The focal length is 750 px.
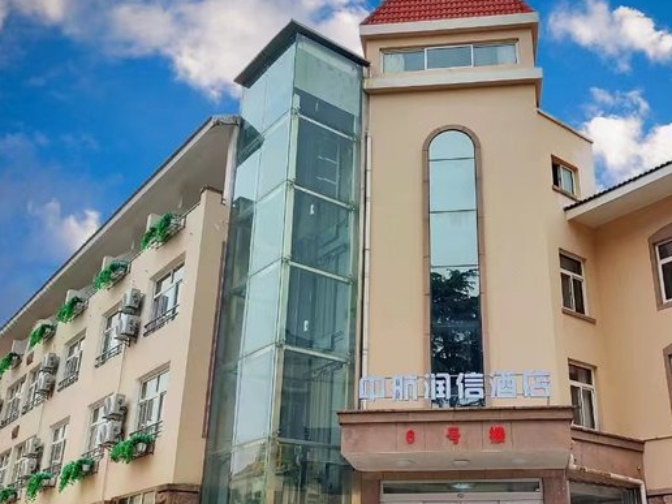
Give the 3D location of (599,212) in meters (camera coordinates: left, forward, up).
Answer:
(-5.68, 15.74, 0.85)

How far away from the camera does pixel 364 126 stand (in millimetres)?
16812

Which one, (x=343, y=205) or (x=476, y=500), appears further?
(x=343, y=205)

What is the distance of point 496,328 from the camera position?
14.3m

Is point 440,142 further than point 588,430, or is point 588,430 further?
point 440,142

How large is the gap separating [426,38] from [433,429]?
31.4 feet

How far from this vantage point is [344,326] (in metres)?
14.7

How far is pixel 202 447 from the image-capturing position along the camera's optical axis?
46.1 feet

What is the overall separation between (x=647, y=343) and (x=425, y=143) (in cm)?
630

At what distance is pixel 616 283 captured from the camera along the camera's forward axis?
611 inches

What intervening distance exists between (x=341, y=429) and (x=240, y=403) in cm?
221

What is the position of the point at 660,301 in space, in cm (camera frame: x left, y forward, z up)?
(-655, 1454, -99)

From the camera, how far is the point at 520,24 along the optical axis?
1708 centimetres

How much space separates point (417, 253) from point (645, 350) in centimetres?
502

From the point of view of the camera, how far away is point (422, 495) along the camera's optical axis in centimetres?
1333

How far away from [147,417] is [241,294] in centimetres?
331

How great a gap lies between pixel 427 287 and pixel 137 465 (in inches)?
265

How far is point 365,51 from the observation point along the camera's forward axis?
58.8ft

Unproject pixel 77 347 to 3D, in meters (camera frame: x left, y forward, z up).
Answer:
(7.19, 21.57, -2.68)

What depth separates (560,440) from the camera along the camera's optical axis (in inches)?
462
